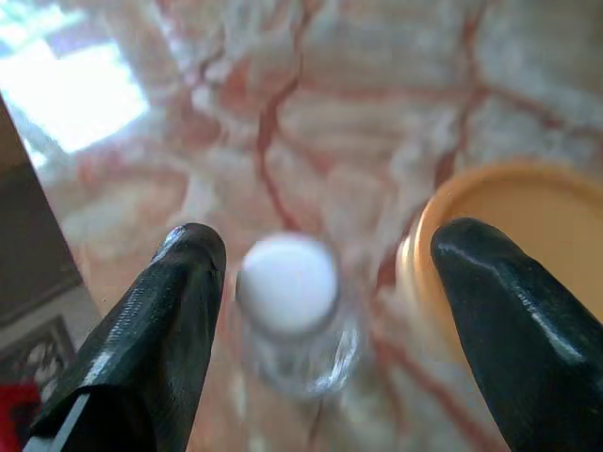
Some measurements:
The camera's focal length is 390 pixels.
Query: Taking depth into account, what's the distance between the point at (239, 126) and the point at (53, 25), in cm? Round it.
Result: 25 cm
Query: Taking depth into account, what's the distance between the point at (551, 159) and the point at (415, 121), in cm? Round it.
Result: 10 cm
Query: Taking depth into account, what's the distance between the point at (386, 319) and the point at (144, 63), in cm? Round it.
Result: 31 cm
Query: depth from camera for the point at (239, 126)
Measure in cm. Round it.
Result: 30 cm
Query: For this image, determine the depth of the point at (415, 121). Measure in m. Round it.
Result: 0.30 m
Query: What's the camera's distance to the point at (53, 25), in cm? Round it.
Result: 38 cm
